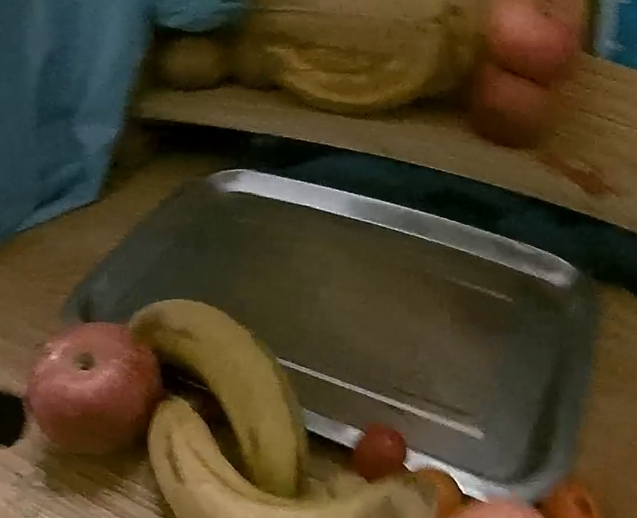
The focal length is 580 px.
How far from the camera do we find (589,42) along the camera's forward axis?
15.90 inches

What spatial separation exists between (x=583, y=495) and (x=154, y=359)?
22.8cm

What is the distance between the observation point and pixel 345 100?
0.430 metres

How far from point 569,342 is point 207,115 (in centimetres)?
33.8

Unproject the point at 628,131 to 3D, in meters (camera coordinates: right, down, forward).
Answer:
(0.245, -0.112, 0.406)

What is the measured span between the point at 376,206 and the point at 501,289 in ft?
0.369

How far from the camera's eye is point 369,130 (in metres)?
0.437

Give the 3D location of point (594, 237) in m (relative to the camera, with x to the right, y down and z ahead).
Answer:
(0.190, -0.023, 0.368)

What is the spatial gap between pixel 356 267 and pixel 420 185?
7.8 centimetres

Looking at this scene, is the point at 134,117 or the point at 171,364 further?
the point at 134,117

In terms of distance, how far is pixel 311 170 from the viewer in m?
0.458

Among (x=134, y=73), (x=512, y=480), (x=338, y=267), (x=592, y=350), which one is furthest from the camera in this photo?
(x=134, y=73)

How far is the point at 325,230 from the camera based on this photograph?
43.9 cm

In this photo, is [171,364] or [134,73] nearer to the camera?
[171,364]

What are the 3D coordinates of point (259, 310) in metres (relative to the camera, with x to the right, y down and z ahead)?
(-0.038, 0.033, 0.374)

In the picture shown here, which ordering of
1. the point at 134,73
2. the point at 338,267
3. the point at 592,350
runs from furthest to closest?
the point at 134,73 → the point at 338,267 → the point at 592,350

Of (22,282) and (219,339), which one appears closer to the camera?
(219,339)

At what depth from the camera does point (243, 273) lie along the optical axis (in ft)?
1.326

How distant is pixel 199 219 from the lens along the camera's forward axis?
1.482 ft

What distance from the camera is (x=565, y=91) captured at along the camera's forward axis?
41.8 centimetres

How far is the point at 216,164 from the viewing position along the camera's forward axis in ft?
1.774

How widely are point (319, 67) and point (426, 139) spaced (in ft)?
0.348

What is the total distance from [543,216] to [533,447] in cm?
17.3
